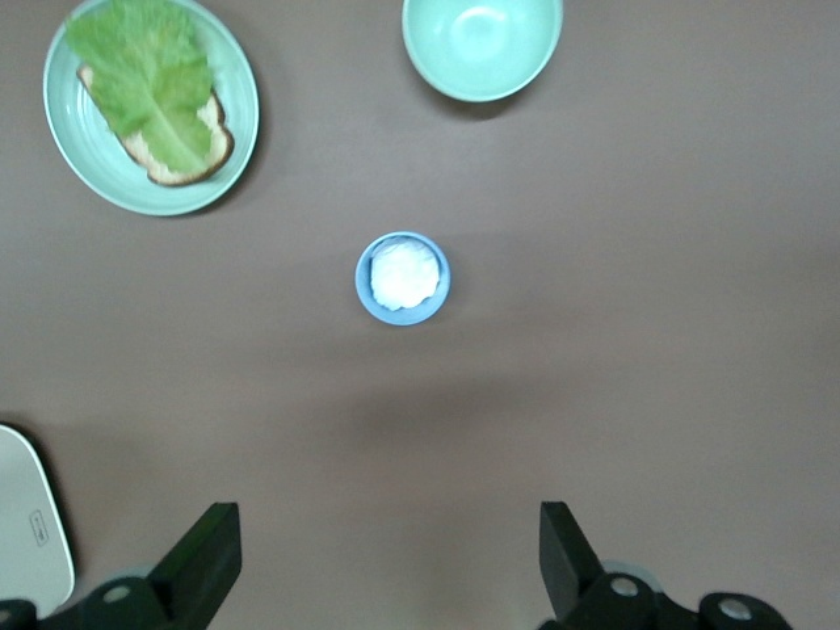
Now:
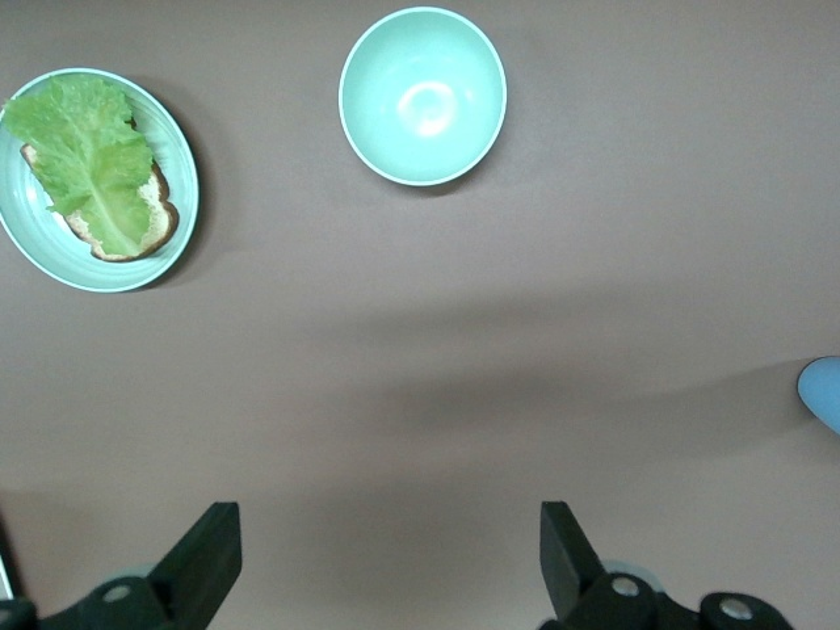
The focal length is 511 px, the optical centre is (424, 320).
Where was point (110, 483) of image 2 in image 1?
[160, 413]
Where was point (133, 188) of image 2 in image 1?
[192, 110]
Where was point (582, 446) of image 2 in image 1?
[618, 357]
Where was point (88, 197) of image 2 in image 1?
[148, 118]
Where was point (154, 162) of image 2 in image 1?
[211, 86]
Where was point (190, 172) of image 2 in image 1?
[249, 95]
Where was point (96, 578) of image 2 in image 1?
[145, 511]
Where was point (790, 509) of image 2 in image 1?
[803, 408]
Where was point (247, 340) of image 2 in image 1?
[301, 263]
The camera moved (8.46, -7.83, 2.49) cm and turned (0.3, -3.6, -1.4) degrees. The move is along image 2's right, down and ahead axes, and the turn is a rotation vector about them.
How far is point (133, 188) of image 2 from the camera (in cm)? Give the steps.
Same point in image 1: (192, 110)
Lens distortion: small
Corrected for the turn = (192, 110) rotated by (-0.3, 3.6, 1.4) degrees = (235, 113)
Disparity in x = 235 - 133 = 102 px
Pixels from centre = 235 - 424 = -189 px
Depth = (focal length × move right - pixels from centre × move ahead) / disparity = (511 × 8.46 - (-189) × 2.49) / 102 = (4323.06 - (-470.61)) / 102 = 4793.67 / 102 = 47.0 cm
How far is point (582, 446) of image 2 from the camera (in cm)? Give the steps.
Same point in image 1: (618, 357)
Lens distortion: small
Corrected for the turn = (618, 357) rotated by (-0.3, 3.6, 1.4) degrees = (655, 366)
Disparity in y = 366 - 446 = -80 px
Pixels from centre = 366 - 320 = 46 px
Depth = (focal length × move down - pixels from centre × move ahead) / disparity = (511 × (-7.83) - 46 × 2.49) / (-80) = (-4001.13 - 114.54) / (-80) = -4115.67 / (-80) = 51.4 cm
